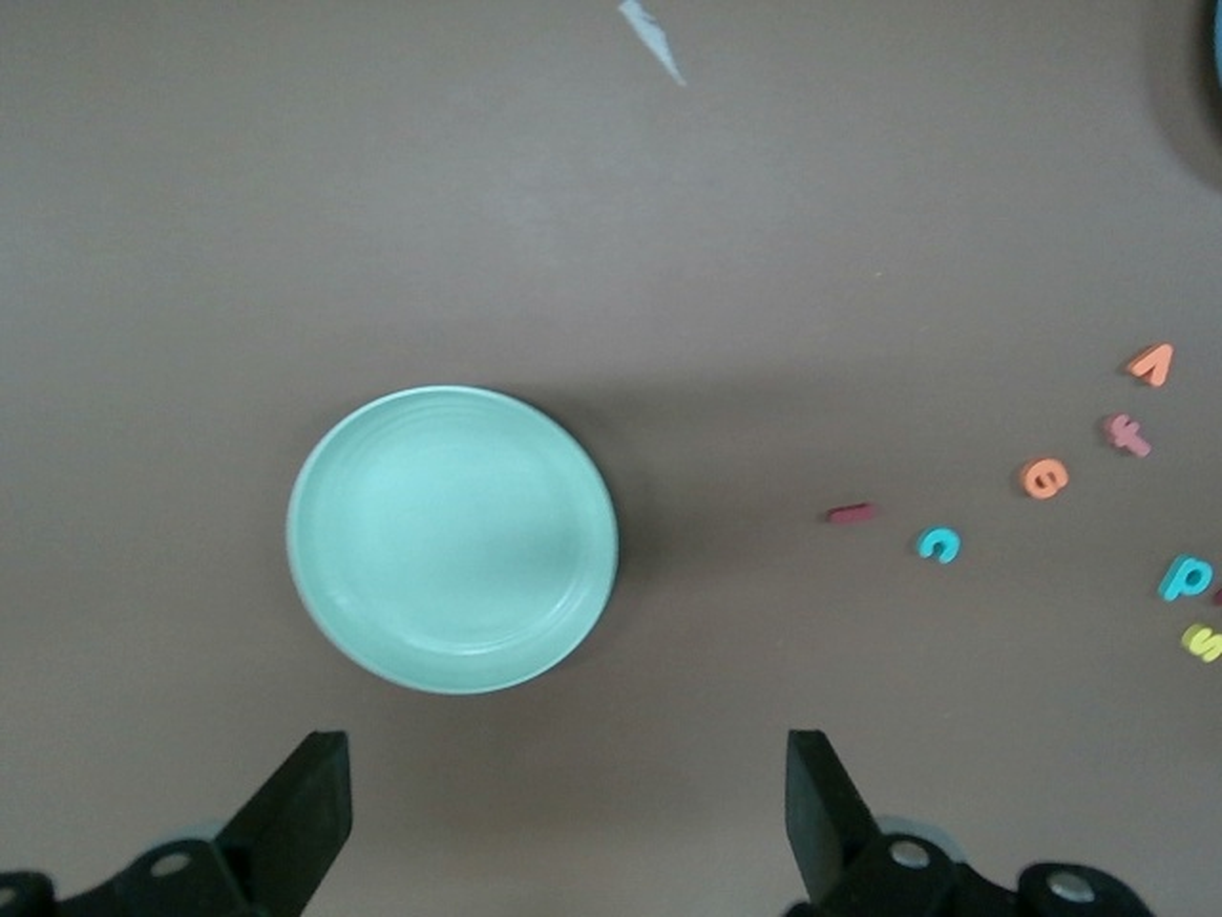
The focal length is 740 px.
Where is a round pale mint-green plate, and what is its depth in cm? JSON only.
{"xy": [451, 520], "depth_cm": 46.6}
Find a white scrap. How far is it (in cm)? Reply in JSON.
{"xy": [652, 33], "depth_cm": 40.8}
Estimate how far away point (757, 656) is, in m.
0.500
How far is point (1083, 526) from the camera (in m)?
0.485
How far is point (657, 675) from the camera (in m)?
0.502
